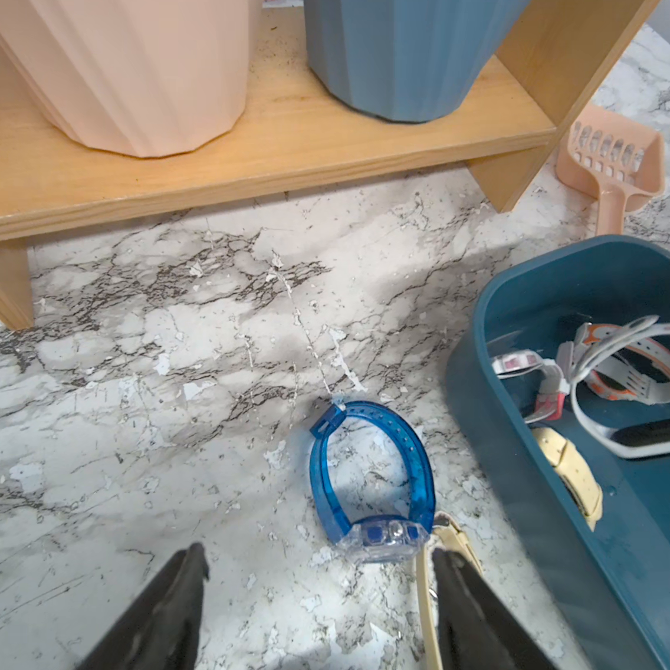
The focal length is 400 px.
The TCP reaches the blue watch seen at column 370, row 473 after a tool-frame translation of 3.1 centimeters to the right, 7.4 centimeters down and 10.7 centimeters forward.
